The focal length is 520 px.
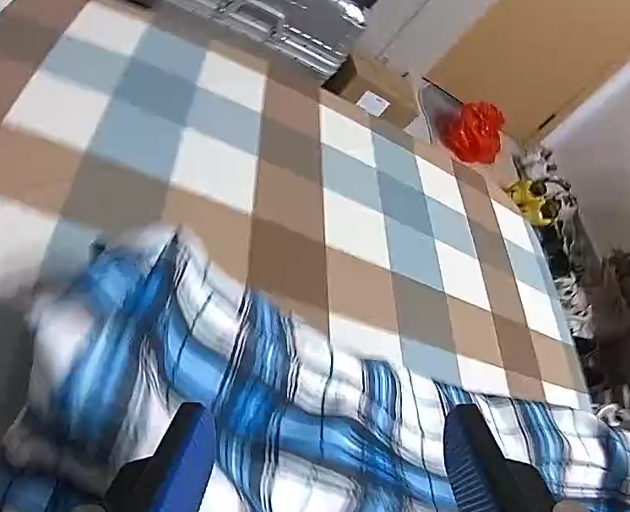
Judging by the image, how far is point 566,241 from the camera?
1883mm

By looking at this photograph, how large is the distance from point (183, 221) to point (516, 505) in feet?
1.073

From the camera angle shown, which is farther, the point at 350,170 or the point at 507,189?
the point at 507,189

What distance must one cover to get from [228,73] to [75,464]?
1.417ft

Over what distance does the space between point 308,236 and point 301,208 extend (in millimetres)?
33

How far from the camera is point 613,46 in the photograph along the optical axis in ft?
6.512

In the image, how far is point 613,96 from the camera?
216.2 centimetres

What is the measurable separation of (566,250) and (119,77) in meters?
1.815

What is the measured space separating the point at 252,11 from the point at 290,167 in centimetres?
84.0

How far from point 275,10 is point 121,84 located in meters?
0.852

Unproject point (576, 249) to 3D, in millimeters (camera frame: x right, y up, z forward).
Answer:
(1054, 37, 1915)

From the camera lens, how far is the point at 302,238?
444 mm

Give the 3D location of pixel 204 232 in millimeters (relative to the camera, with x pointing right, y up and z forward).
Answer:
(-82, 18, 382)

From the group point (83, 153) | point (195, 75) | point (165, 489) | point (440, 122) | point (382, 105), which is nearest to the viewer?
point (165, 489)

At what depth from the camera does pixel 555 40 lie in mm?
1994

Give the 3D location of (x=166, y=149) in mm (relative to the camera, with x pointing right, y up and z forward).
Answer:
(-121, 87, 408)

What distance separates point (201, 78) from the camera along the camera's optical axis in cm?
49.0

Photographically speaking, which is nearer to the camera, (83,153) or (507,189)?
(83,153)

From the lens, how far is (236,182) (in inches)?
17.14

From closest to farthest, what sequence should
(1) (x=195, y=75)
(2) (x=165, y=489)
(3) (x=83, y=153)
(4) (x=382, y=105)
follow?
(2) (x=165, y=489)
(3) (x=83, y=153)
(1) (x=195, y=75)
(4) (x=382, y=105)

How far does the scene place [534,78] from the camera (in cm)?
216.5

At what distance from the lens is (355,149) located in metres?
0.583

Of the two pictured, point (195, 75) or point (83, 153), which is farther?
point (195, 75)
